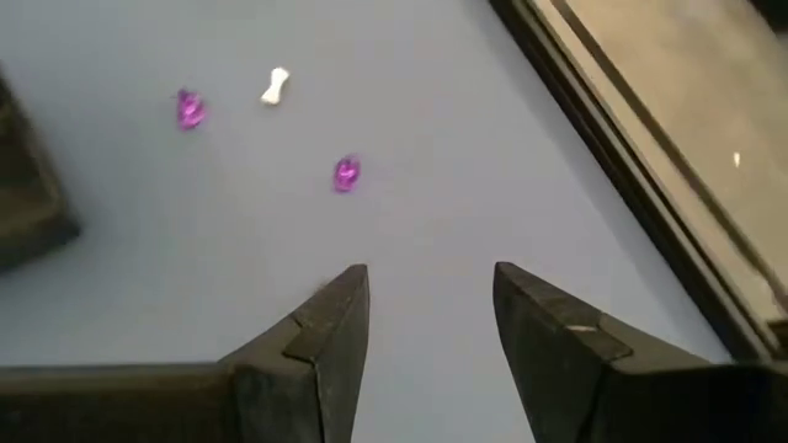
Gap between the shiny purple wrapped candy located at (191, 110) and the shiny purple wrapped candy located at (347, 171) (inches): 3.3
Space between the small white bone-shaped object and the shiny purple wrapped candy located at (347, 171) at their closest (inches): 2.1
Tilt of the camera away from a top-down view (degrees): 24
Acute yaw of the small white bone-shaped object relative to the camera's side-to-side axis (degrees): 78
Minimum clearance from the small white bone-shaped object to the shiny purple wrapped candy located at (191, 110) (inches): 1.3
